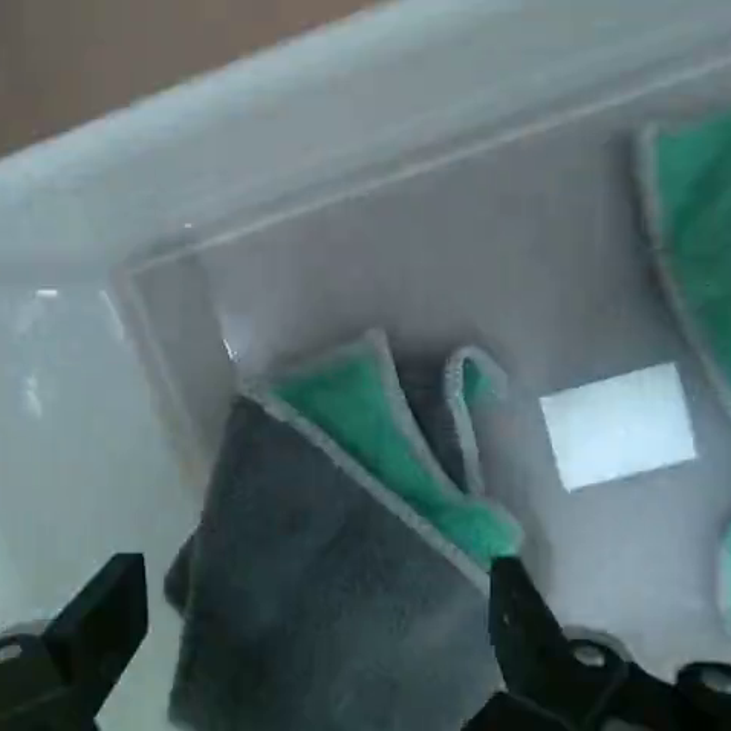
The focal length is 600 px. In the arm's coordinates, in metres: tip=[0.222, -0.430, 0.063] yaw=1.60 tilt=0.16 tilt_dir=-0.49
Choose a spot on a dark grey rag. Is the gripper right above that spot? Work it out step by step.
Dark grey rag: at (334, 584)
Going straight down, the gripper lands at: (328, 538)
Offset right in the image ≈ 0.002 m
Offset up in the image ≈ -0.011 m
Image right, in the arm's axes = (cos(yaw), sin(yaw)) = (cos(1.60), sin(1.60)) = (-0.029, 1.000)
Image up, in the arm's axes = (-sin(yaw), cos(yaw)) = (-1.000, -0.029)
Move = offset right × image right + offset up × image up = 0.002 × (-0.029, 1.000) + (-0.011) × (-1.000, -0.029) = (0.011, 0.002) m
New position = tip + move = (0.222, -0.430) + (0.011, 0.002) = (0.233, -0.428) m
Length of the move = √(0.011² + 0.002²) = 0.011 m
Lined up (within 0.02 m)? 0.011 < 0.02, so yes
